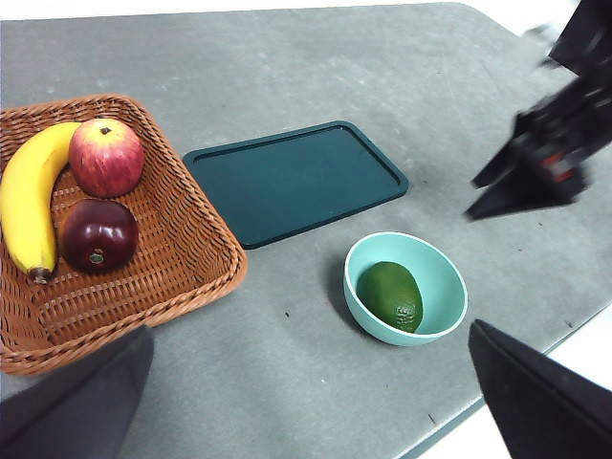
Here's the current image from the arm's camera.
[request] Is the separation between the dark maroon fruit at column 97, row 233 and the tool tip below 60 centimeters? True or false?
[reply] true
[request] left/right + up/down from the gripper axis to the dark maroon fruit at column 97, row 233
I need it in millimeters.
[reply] left 182 millimeters / down 60 millimeters
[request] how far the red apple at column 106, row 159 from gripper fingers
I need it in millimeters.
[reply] approx. 368 millimeters
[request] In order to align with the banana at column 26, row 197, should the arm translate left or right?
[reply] left
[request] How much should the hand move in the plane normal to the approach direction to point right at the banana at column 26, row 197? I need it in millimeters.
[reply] left 257 millimeters / down 38 millimeters
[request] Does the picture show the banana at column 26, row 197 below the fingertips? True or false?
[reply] false
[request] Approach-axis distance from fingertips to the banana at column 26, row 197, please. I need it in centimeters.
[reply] approx. 27.0 centimeters
